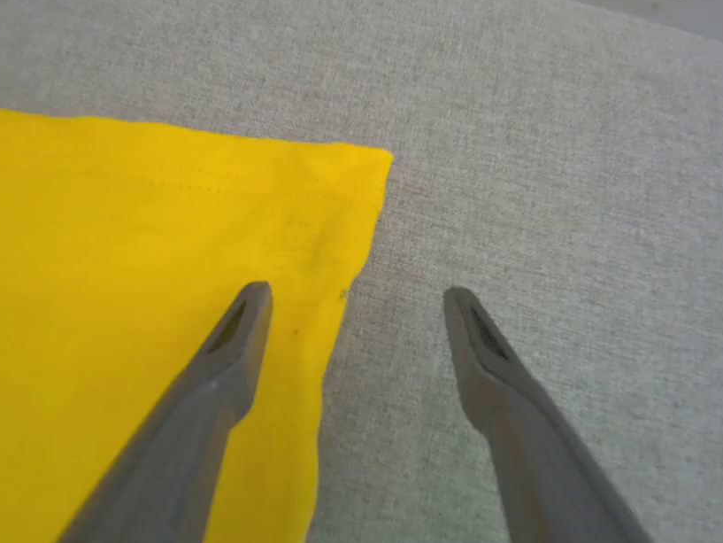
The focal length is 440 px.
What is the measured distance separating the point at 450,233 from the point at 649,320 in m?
0.066

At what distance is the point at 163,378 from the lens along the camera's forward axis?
0.393 feet

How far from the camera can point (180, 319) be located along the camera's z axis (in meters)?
0.124

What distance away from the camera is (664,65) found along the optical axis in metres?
0.163

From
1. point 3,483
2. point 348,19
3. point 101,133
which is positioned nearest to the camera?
point 3,483

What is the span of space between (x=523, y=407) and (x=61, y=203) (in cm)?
13.9

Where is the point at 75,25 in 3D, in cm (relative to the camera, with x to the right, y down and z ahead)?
(-10.2, -8.8, 14.5)

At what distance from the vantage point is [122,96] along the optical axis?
140mm

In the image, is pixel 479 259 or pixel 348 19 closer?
pixel 479 259

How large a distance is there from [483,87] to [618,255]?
7.2 cm

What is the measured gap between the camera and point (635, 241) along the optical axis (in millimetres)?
143

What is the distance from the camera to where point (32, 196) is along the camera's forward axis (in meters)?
0.130

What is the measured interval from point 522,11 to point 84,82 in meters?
0.160

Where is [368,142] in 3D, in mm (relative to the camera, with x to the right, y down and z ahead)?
(2, -42, 143)

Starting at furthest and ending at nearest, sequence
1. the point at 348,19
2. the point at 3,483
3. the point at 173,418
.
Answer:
the point at 348,19 → the point at 3,483 → the point at 173,418

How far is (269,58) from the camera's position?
149mm

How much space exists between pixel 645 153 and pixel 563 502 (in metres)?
0.136

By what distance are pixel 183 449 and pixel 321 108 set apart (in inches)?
4.52

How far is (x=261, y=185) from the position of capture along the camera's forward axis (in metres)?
0.136

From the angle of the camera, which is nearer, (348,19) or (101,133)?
(101,133)

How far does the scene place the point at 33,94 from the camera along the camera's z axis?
0.137 m

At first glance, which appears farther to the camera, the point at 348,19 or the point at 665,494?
the point at 348,19

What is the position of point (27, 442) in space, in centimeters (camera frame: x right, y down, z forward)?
(-9.0, 4.6, 11.4)
